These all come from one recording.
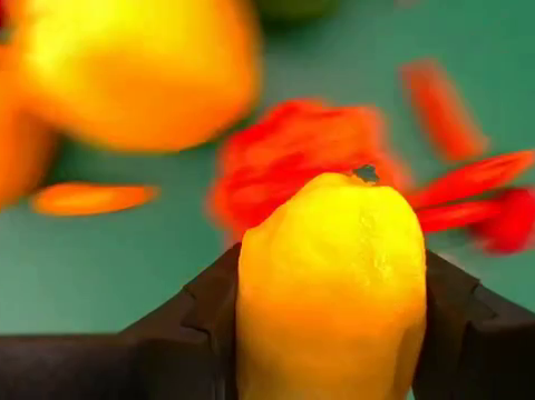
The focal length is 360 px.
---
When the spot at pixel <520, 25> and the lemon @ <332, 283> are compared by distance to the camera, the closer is the lemon @ <332, 283>.
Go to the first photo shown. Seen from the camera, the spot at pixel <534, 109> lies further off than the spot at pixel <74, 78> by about 0.072 m.
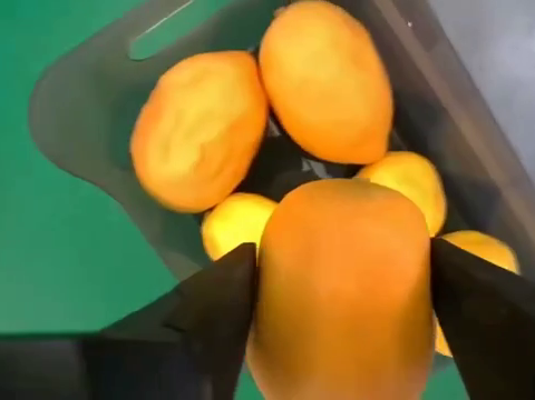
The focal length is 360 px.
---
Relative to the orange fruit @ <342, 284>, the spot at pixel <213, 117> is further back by 0.077 m.
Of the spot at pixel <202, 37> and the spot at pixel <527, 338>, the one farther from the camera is the spot at pixel <202, 37>.
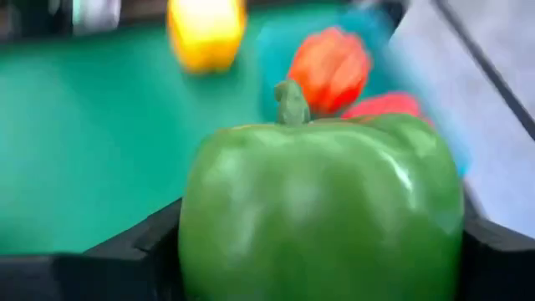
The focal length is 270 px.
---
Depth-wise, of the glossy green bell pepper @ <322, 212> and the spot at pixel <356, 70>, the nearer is the glossy green bell pepper @ <322, 212>.
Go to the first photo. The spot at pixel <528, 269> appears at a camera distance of 0.203 m.
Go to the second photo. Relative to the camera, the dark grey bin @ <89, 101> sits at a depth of 0.218 m.
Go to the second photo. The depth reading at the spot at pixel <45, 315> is 0.231 m.
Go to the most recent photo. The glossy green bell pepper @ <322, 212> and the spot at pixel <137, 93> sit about 0.309 m from each other.
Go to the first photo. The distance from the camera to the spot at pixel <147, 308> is 0.205 m.
